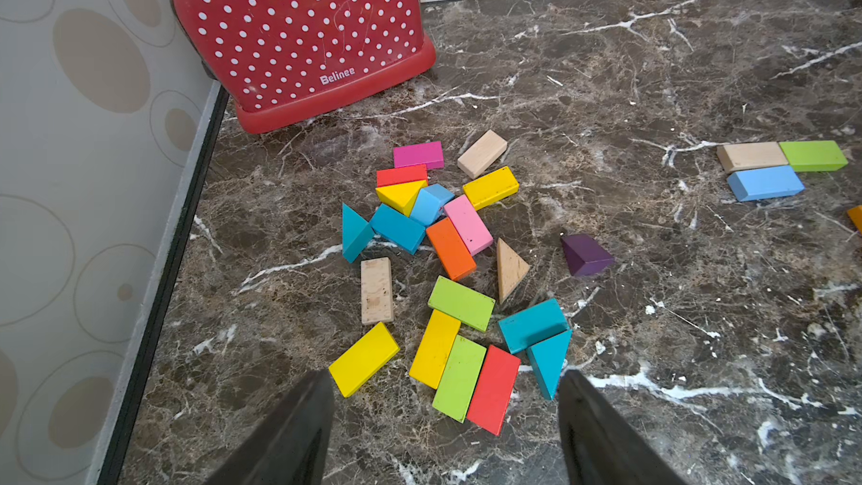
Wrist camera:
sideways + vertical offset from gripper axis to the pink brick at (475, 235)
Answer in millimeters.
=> Right: 37 mm, then down: 92 mm.
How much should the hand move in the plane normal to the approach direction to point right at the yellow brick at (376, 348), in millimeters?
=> Left: 60 mm, then down: 158 mm.
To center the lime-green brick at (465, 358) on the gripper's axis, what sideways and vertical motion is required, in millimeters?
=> Right: 23 mm, then down: 158 mm.
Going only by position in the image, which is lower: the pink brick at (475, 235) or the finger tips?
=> The finger tips.
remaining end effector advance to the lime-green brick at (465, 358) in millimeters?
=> 138 mm.
